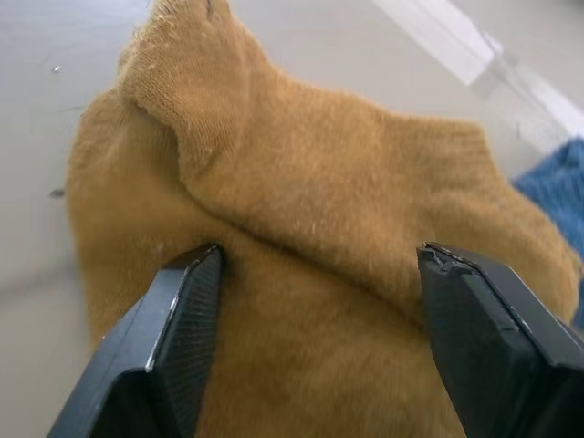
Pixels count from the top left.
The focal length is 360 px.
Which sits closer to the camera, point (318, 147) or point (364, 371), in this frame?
Point (364, 371)

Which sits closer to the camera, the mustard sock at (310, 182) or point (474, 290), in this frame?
Point (474, 290)

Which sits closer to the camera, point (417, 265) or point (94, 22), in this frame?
Point (417, 265)

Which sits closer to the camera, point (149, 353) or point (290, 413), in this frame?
Point (149, 353)

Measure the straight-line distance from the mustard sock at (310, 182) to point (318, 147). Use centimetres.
1.5 cm

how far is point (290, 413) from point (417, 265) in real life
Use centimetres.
5.1 cm

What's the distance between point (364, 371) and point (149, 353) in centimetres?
5.2 cm

